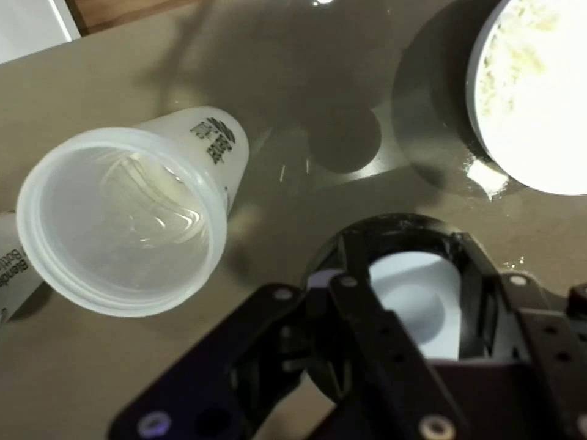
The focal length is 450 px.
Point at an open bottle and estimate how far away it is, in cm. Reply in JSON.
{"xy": [87, 228], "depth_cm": 22.0}
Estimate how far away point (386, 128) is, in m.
0.38
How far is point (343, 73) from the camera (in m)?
0.36
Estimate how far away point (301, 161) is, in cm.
38.9
